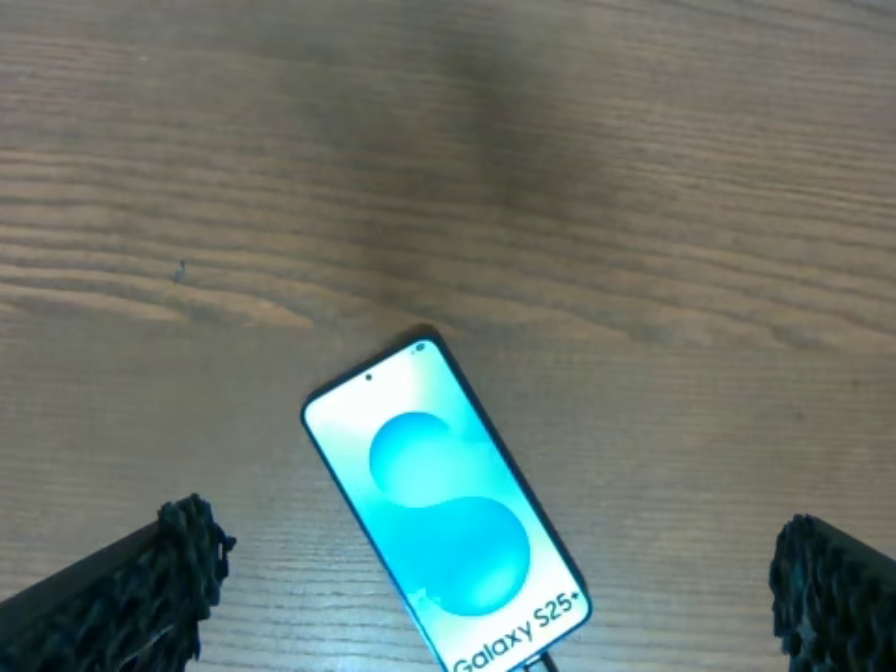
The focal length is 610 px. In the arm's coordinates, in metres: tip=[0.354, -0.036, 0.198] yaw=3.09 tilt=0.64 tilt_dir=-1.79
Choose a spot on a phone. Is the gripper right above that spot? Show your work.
Phone: pixel (450, 508)
Going straight down, the gripper lands at: (443, 479)
Gap right in the picture ≈ 0.004 m
Gap up in the picture ≈ -0.013 m
Picture right, in the arm's axes = (cos(yaw), sin(yaw)) = (cos(3.09), sin(3.09)) = (-0.999, 0.052)
Picture up, in the arm's axes = (-sin(yaw), cos(yaw)) = (-0.052, -0.999)
Move = gap right × picture right + gap up × picture up = 0.004 × (-0.999, 0.052) + (-0.013) × (-0.052, -0.999) = (-0.003, 0.013) m
Target = tip + move = (0.354, -0.036) + (-0.003, 0.013) = (0.351, -0.023) m
Length of the move = √((-0.003)² + 0.013²) = 0.013 m
Lined up (within 0.02 m)? 0.013 < 0.02, so yes
